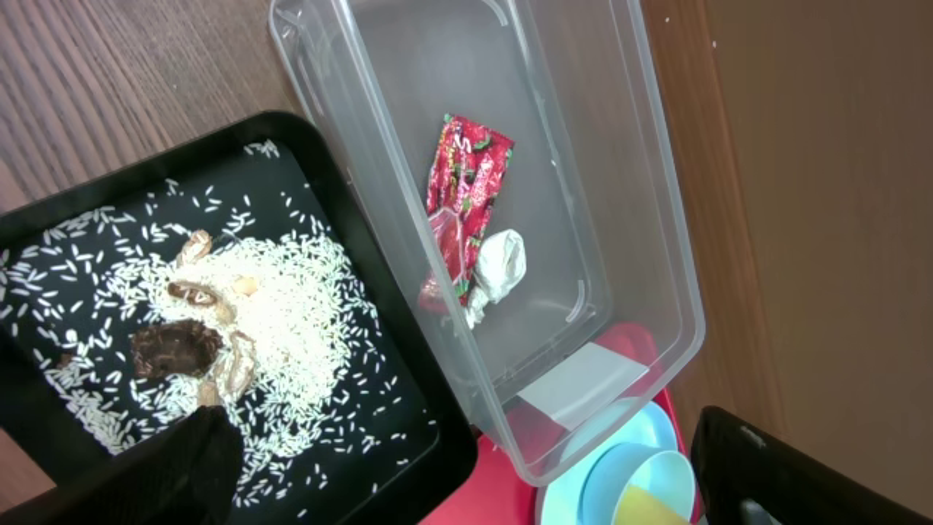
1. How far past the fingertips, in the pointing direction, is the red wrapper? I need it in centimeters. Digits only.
26.4
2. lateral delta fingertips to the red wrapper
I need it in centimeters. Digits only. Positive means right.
0.5
